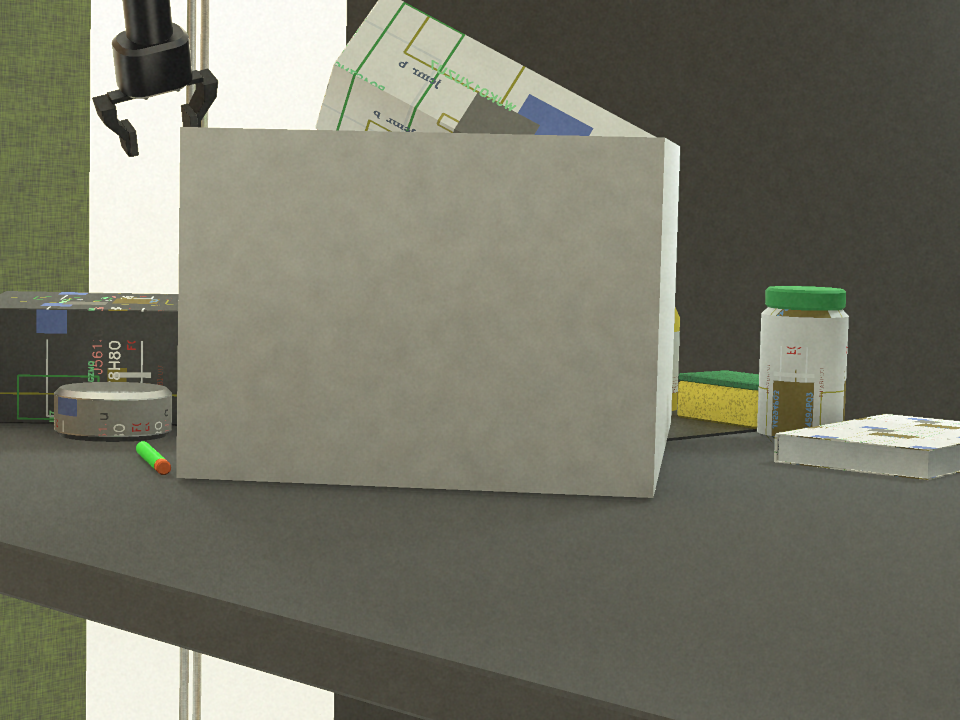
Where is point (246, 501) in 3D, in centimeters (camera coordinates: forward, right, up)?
(124.3, -13.9, -8.4)

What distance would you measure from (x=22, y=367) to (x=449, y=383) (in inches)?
16.69

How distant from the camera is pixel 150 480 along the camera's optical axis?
1316mm

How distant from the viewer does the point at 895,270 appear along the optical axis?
1.977m

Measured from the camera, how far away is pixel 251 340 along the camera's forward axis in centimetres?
130.1

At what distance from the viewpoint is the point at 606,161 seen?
1266 millimetres

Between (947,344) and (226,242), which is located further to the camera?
(947,344)

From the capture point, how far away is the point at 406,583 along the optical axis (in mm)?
1010

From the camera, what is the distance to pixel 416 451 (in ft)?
4.249

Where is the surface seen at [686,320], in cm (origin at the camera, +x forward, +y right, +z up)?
(216.1, 21.4, 4.1)

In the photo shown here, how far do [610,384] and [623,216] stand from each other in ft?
0.338

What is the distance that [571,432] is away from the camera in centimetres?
128.3

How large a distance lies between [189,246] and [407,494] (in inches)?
8.11

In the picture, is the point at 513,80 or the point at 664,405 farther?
the point at 664,405

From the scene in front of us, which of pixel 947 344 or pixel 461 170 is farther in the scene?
pixel 947 344

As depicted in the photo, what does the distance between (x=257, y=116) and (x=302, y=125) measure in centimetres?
9.7

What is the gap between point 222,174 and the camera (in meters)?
1.294
